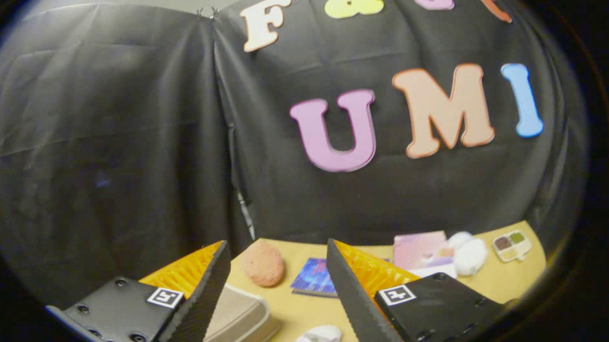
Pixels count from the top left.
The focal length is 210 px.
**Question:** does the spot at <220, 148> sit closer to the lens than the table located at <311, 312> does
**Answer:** No

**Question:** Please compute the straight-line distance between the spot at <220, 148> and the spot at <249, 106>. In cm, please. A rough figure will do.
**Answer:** 24 cm or so.

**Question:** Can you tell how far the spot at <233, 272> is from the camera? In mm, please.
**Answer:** 609 mm.

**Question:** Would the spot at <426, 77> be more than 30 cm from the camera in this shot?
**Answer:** Yes

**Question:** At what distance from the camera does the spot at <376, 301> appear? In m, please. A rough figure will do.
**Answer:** 0.07 m, roughly.

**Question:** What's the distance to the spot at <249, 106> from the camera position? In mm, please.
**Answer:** The depth is 799 mm.

